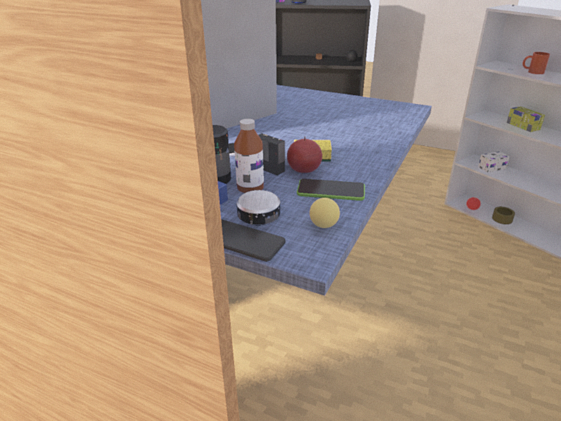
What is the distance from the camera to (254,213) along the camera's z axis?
0.84 meters

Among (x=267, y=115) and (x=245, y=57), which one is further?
(x=267, y=115)

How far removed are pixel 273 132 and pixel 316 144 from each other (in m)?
0.28

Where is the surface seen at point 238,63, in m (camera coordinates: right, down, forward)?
(-0.116, -0.402, 1.227)

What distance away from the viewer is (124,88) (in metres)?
0.30

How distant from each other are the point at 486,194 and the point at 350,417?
1570 mm

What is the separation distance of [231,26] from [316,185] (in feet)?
1.67

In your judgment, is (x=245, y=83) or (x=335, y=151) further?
(x=245, y=83)

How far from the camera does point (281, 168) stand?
1.04 m

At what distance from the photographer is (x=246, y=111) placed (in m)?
1.31

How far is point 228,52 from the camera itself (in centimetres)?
119.2

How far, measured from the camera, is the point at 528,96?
2.10 m

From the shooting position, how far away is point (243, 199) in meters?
0.88

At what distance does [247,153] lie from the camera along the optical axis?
3.008 ft

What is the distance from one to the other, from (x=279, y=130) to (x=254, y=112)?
4.63 inches

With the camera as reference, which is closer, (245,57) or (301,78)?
(245,57)

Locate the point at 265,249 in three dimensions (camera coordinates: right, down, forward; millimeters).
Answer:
(-26, 68, 782)
